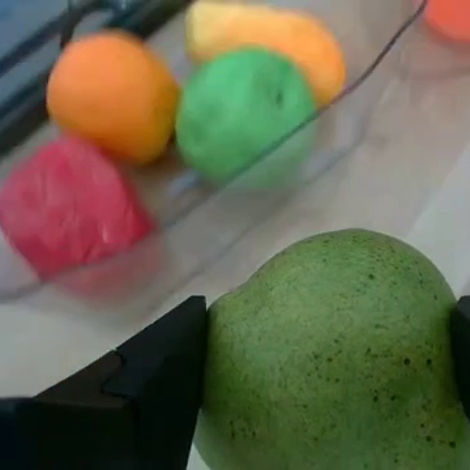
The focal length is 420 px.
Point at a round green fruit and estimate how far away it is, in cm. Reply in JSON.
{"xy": [246, 97], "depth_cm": 21.4}
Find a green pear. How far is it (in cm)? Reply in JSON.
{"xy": [330, 389], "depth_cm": 8.4}
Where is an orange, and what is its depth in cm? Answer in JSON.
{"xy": [112, 86], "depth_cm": 23.6}
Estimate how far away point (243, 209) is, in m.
0.278
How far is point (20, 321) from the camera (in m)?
0.248
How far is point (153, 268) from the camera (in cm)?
24.5
